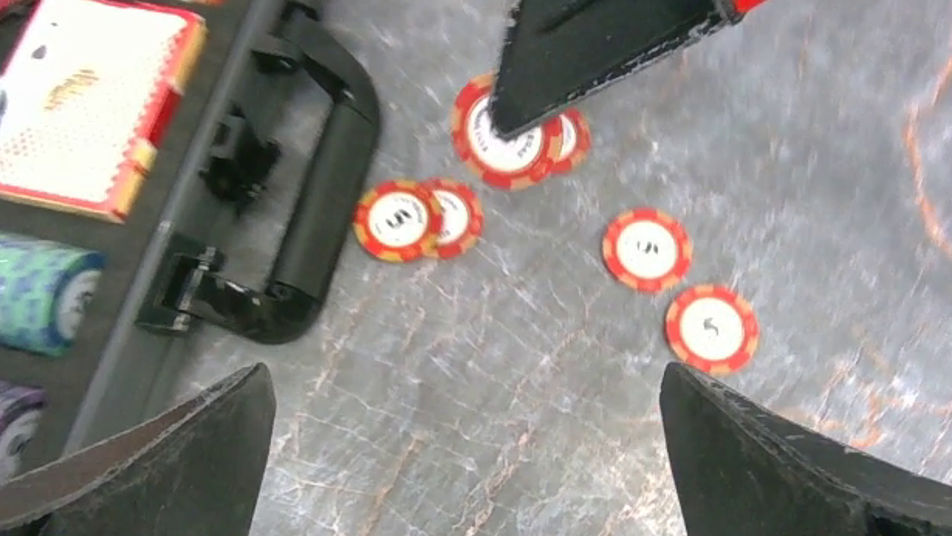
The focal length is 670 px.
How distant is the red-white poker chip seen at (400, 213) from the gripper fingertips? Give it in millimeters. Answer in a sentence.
Distance is 168 mm.
